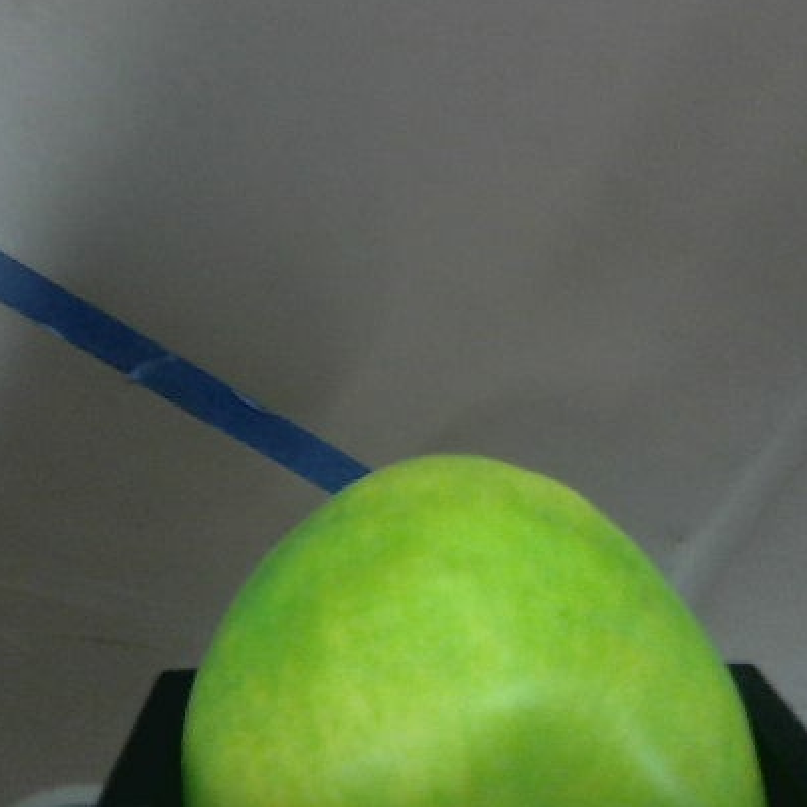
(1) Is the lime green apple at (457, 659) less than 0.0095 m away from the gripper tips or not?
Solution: no
